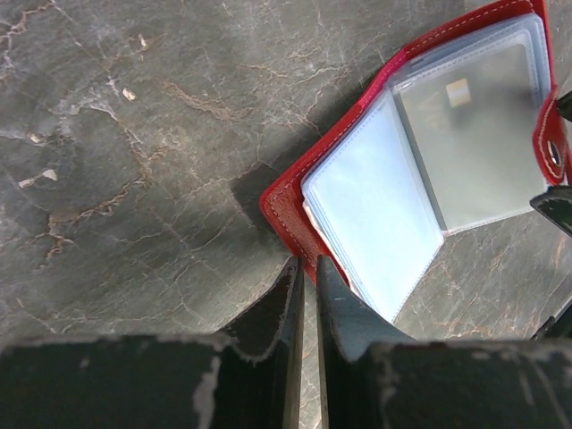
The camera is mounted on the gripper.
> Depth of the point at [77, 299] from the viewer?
4.9in.
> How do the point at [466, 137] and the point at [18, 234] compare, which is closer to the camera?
The point at [18, 234].
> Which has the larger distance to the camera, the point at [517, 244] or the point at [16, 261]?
The point at [517, 244].
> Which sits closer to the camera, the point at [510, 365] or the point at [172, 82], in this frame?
The point at [510, 365].
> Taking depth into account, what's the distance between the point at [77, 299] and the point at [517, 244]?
11.0in.
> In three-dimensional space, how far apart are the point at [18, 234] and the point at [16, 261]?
0.3in.
